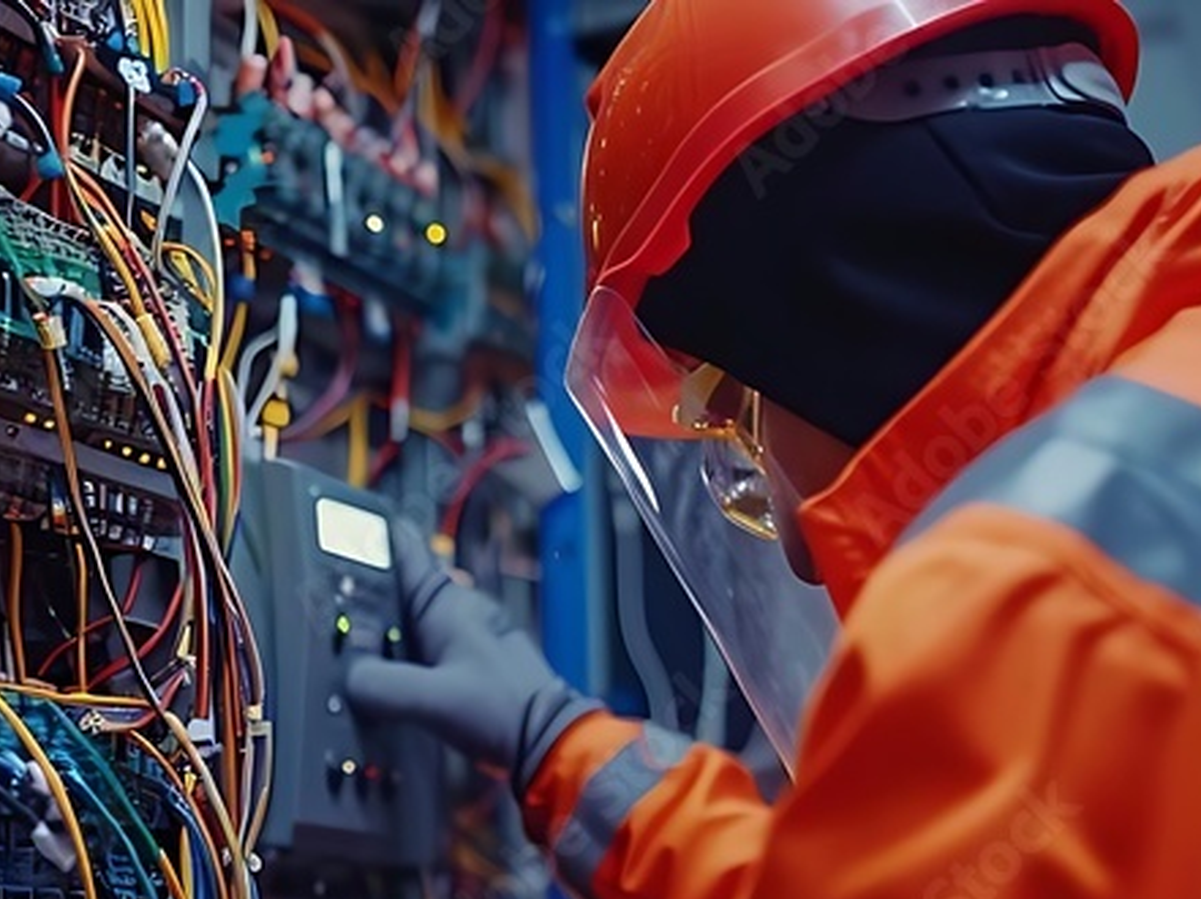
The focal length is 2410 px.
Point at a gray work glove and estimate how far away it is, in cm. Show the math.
Pixel: (464, 671)
Endpoints: (390, 527), (546, 755)
Size in pixels = √((546 − 390)² + (755 − 527)²) = 276 px
Actual size ≈ 14.6 cm
Distance from the camera = focal length × actual size ÷ size in pixels = 2410 × 14.6 ÷ 276 = 127.5 cm
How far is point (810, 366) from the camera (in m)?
0.94
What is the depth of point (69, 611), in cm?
112.6
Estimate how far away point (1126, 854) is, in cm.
70.3
